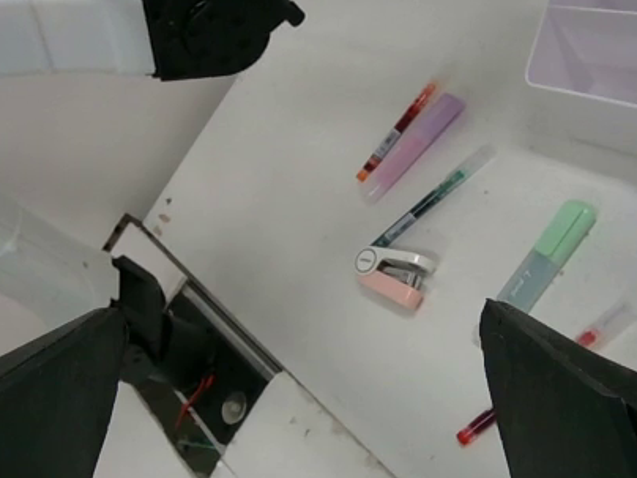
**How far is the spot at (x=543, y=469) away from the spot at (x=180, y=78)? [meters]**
Approx. 0.295 m.

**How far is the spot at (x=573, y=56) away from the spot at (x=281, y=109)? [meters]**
Approx. 0.371 m.

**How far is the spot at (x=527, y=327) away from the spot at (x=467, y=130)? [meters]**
Approx. 0.435 m.

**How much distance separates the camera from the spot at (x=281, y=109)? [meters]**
Approx. 0.732 m.

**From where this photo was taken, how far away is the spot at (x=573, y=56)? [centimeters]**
Approx. 43.7 cm.

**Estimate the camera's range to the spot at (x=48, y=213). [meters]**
Approx. 0.812 m.

